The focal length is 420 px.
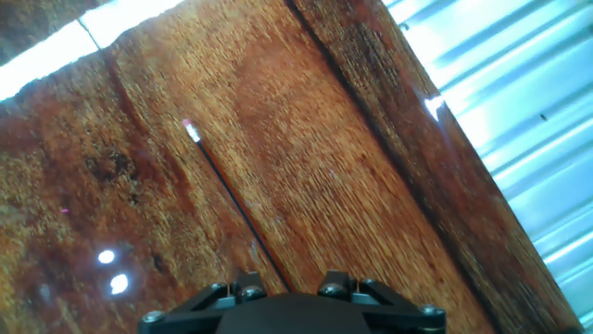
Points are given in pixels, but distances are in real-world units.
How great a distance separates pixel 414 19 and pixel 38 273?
14.75 inches

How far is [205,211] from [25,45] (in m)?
0.203

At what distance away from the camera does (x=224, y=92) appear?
0.345m

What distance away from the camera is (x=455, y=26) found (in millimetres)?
338

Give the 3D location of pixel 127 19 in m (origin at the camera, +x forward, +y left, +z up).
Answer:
(0.345, 0.141, 0.118)

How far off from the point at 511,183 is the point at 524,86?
3.08 inches

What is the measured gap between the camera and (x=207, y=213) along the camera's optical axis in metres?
0.347

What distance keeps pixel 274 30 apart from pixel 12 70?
0.221 m

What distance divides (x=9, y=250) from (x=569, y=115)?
47.4 centimetres

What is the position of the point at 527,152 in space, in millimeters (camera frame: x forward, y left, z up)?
(340, -185, 9)

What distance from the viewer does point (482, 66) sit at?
339 millimetres

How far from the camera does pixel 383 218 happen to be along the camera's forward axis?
1.122ft

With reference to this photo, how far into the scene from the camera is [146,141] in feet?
1.140

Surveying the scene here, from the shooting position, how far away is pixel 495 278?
13.44 inches

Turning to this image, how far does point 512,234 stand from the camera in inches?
13.38

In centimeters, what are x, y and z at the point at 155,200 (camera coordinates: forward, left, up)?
(34.8, 12.0, -3.1)

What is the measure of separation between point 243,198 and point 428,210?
0.498 ft

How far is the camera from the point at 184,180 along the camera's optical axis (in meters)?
0.347
